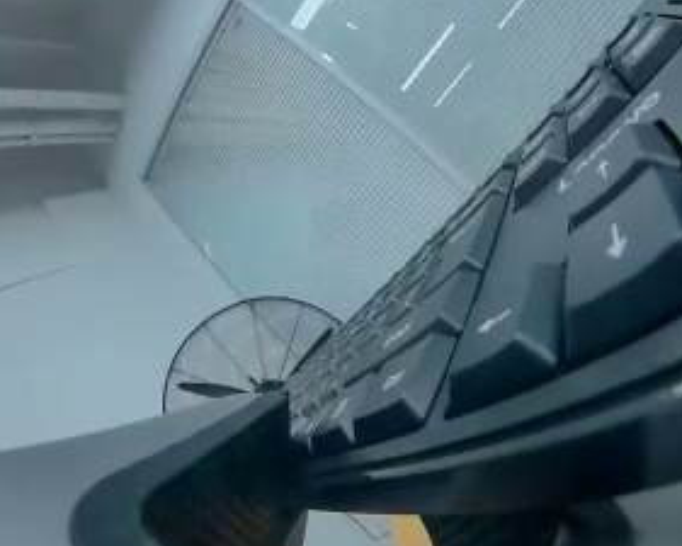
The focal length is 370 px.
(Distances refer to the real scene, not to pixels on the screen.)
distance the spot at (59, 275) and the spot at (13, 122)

about 0.74 m

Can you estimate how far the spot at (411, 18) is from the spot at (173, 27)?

about 1.14 m

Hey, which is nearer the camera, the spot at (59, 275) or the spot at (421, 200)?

the spot at (421, 200)

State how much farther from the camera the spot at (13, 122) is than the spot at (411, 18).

about 0.24 m

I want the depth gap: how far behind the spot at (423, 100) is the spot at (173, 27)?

about 0.31 m

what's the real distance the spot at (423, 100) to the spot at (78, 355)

about 1.61 m

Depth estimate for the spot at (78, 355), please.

about 1.30 m

